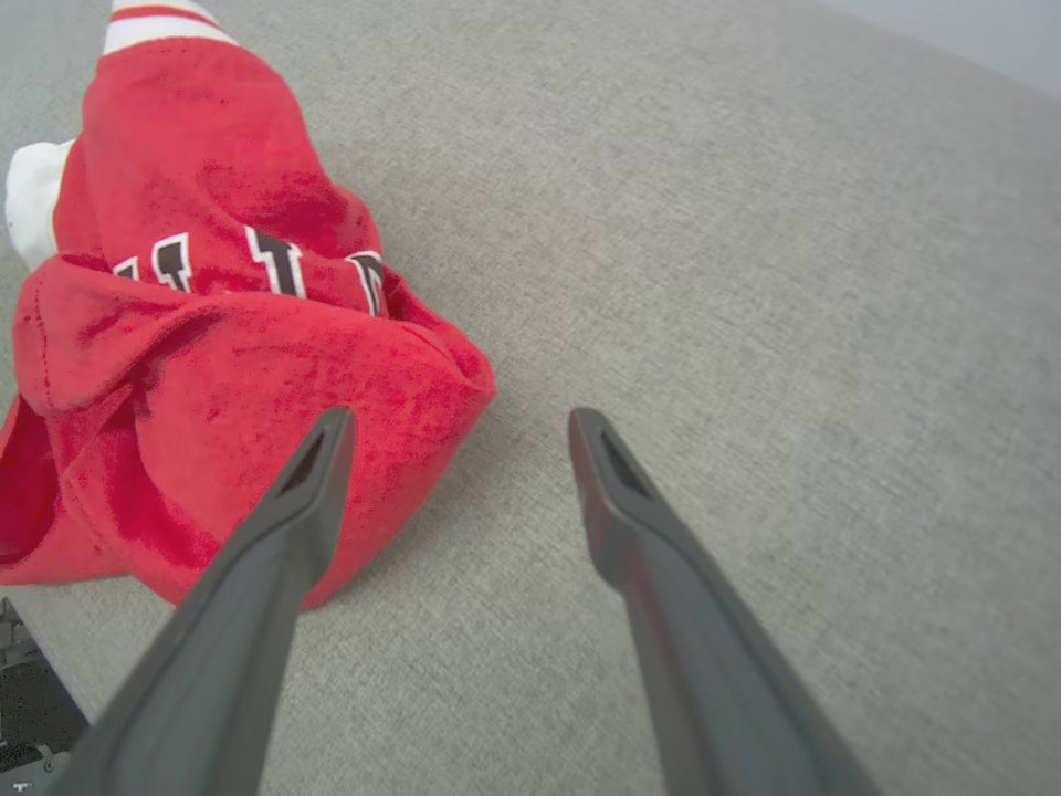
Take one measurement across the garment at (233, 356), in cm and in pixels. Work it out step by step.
Physical size: about 15.5 cm
Endpoints: (171, 600), (297, 106)
Size in pixels = sqrt((297 - 171)^2 + (600 - 106)^2) = 510 px
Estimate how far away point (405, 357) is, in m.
0.133
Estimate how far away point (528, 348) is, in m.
0.203
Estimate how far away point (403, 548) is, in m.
0.184
